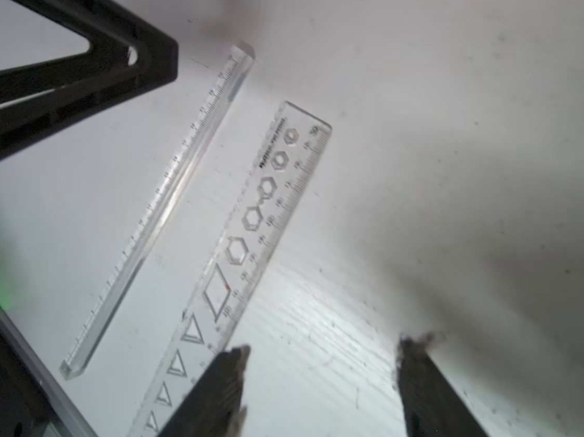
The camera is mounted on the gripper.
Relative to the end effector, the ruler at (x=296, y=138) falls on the left.
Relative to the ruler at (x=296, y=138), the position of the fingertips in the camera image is lower.
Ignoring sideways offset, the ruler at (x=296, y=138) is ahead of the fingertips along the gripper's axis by 9.9 centimeters.
